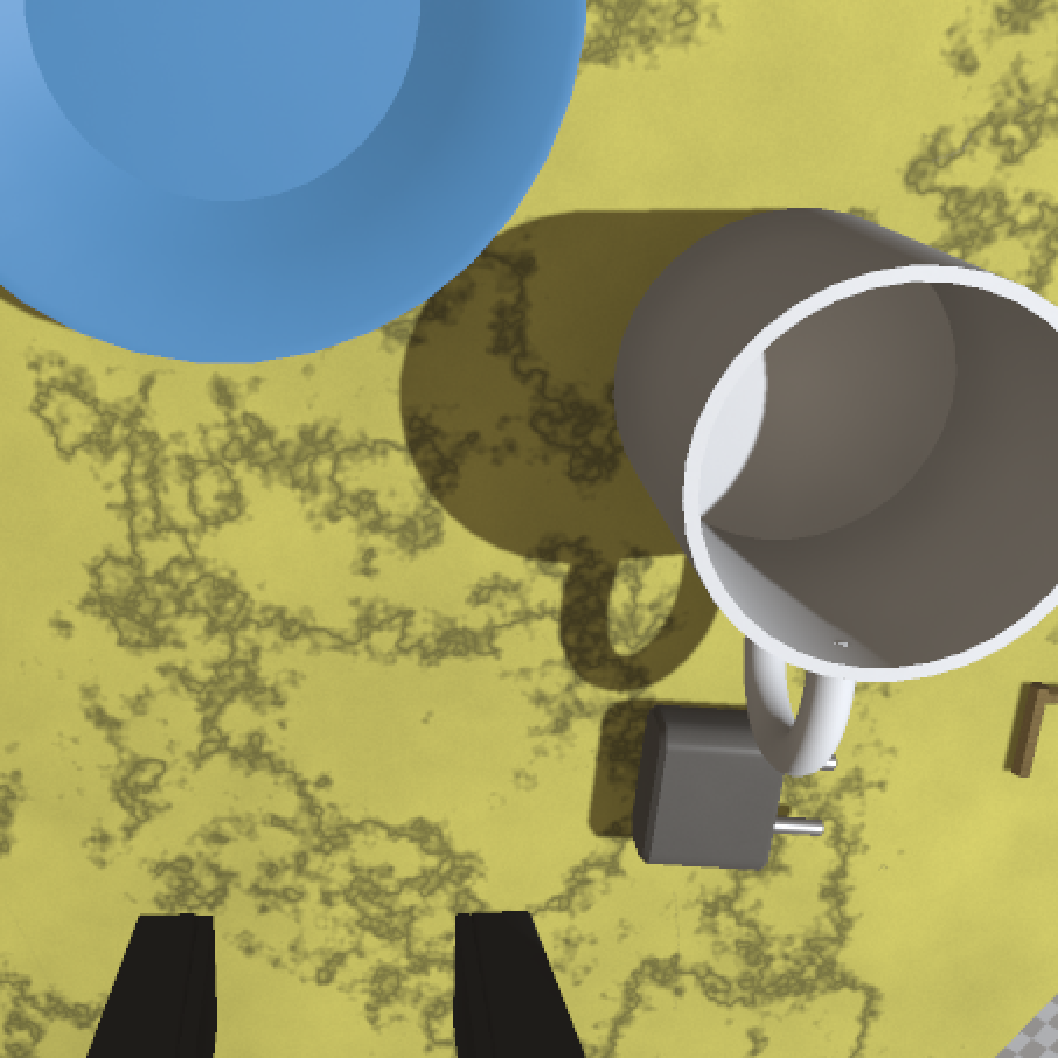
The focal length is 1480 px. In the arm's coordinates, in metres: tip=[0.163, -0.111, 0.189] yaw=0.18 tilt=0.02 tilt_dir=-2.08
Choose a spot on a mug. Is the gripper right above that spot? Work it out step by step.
Mug: pixel (855, 456)
Spot straight below the gripper: (343, 371)
Error right in the image ~ 0.123 m
Error up in the image ~ -0.020 m
Image right, in the arm's axes = (cos(yaw), sin(yaw)) = (cos(0.18), sin(0.18)) = (0.984, 0.179)
Image up, in the arm's axes = (-sin(yaw), cos(yaw)) = (-0.179, 0.984)
Move = error right * image right + error up * image up = 0.123 * (0.984, 0.179) + (-0.020) * (-0.179, 0.984) = (0.125, 0.002) m
Goal = tip + move = (0.163, -0.111) + (0.125, 0.002) = (0.288, -0.109) m
Length of the move = sqrt(0.125**2 + 0.002**2) = 0.125 m
Lined up (within 0.02 m)? 0.125 >= 0.02, so no
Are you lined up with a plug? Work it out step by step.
Plug: pixel (708, 792)
Spot straight below the gripper: (343, 371)
Error right in the image ~ 0.091 m
Error up in the image ~ -0.103 m
Image right, in the arm's axes = (cos(yaw), sin(yaw)) = (cos(0.18), sin(0.18)) = (0.984, 0.179)
Image up, in the arm's axes = (-sin(yaw), cos(yaw)) = (-0.179, 0.984)
Move = error right * image right + error up * image up = 0.091 * (0.984, 0.179) + (-0.103) * (-0.179, 0.984) = (0.108, -0.085) m
Goal = tip + move = (0.163, -0.111) + (0.108, -0.085) = (0.271, -0.196) m
Length of the move = sqrt(0.108**2 + (-0.085)**2) = 0.137 m
Lined up (within 0.02 m)? 0.137 >= 0.02, so no
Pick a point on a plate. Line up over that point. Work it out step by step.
Plate: pixel (218, 117)
Spot straight below the gripper: (343, 371)
Error right in the image ~ -0.029 m
Error up in the image ~ 0.059 m
Image right, in the arm's axes = (cos(yaw), sin(yaw)) = (cos(0.18), sin(0.18)) = (0.984, 0.179)
Image up, in the arm's axes = (-sin(yaw), cos(yaw)) = (-0.179, 0.984)
Move = error right * image right + error up * image up = -0.029 * (0.984, 0.179) + 0.059 * (-0.179, 0.984) = (-0.039, 0.053) m
Goal = tip + move = (0.163, -0.111) + (-0.039, 0.053) = (0.124, -0.058) m
Length of the move = sqrt((-0.039)**2 + 0.053**2) = 0.066 m
Lined up already (within 0.02 m)? 0.066 >= 0.02, so no
